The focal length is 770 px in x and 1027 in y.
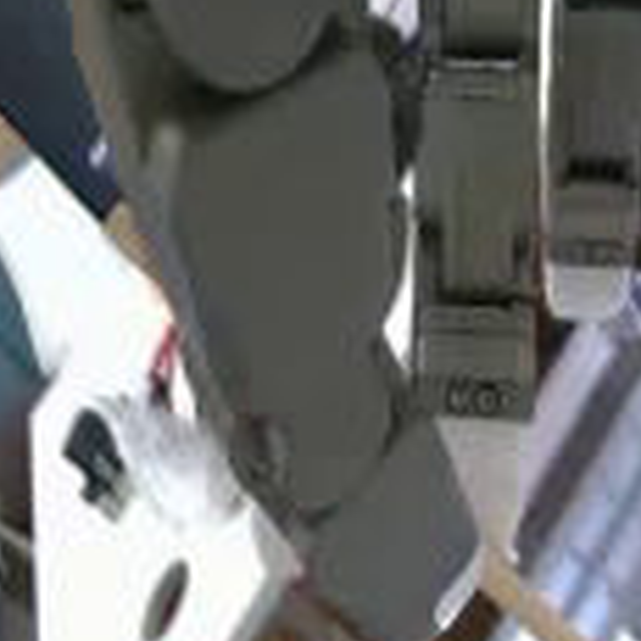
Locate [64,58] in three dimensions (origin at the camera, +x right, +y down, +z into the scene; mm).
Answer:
(-285, -224, 892)

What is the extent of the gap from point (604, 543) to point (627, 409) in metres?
0.04

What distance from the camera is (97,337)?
1265 mm

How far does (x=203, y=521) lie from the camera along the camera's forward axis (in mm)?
652

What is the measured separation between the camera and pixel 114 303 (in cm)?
128.0

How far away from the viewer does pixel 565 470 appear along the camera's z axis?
31.2 cm

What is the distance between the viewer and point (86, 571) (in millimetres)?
863

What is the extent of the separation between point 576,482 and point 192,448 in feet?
1.37

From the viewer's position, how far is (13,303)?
2352mm

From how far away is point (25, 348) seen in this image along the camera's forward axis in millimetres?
2385

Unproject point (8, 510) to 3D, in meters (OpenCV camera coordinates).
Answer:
(-0.718, 0.328, 1.943)

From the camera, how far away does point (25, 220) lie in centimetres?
208.8

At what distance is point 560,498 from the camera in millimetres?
319

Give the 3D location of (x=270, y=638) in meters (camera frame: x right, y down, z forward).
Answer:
(-0.106, 0.539, 1.817)
